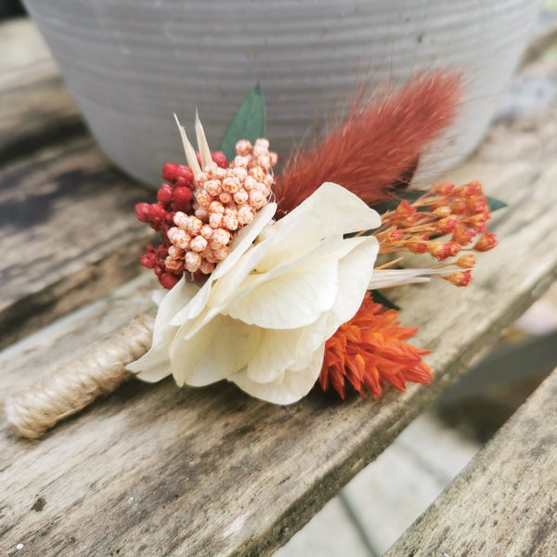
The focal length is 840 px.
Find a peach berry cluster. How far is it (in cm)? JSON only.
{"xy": [206, 211], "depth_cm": 17.6}
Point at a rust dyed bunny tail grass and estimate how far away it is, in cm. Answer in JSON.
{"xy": [374, 142], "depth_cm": 18.4}
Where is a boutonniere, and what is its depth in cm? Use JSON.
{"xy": [297, 254], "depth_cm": 17.0}
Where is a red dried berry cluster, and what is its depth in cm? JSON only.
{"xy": [166, 213], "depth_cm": 18.0}
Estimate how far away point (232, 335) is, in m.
0.179
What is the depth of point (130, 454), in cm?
18.1
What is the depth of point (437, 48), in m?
0.211
